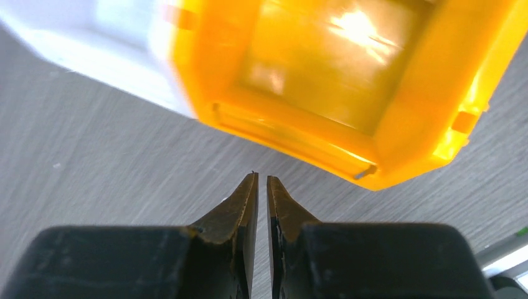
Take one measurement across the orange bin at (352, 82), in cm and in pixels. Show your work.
Real size ≈ 12.8 cm
Opposite edges: (187, 95), (490, 95)
Size in pixels = 490 - 187 = 303 px
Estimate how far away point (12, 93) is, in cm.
24.0
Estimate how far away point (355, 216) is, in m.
0.20
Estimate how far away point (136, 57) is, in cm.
18.1
